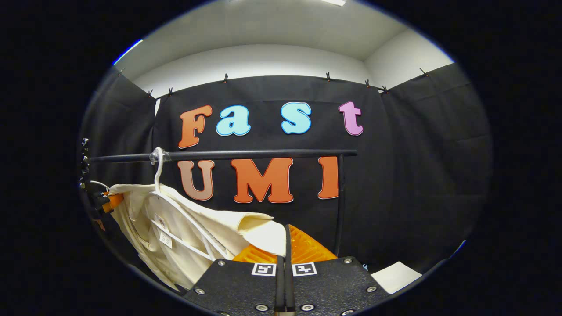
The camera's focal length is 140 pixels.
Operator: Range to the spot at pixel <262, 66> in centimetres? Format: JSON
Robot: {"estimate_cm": 93.7}
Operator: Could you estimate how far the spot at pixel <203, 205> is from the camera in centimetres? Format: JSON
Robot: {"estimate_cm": 84.4}
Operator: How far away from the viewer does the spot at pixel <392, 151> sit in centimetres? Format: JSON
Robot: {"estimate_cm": 86.0}
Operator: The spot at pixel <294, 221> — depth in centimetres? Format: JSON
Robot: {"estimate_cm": 84.4}
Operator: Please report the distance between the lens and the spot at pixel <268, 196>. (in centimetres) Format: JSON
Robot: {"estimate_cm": 84.6}
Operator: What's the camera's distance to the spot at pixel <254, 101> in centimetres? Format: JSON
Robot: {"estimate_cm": 88.1}
